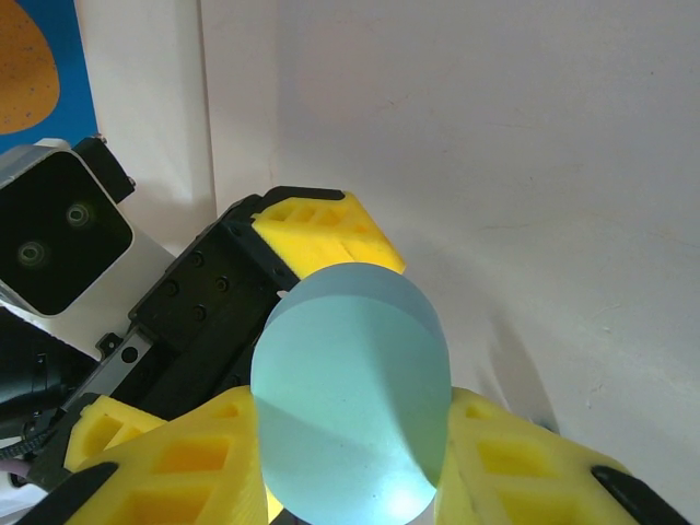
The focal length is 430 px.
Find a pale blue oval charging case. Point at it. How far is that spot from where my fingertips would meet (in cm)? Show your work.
Where the fingertips would meet: at (354, 416), depth ≈ 9.4 cm
Pale blue oval charging case: at (350, 339), depth ≈ 7.8 cm
Forward = object depth − fingertip depth = 7.8 − 9.4 = -1.6 cm
Right of the fingertips ≈ -0.1 cm
Down from the fingertips ≈ -2.0 cm
Straight-line distance = √(forward² + right² + down²) = √((-1.6)² + (-0.1)² + (-2.0)²) = 2.6 cm
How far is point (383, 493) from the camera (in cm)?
8.2
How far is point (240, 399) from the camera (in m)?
0.084
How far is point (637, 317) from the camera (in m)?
0.157
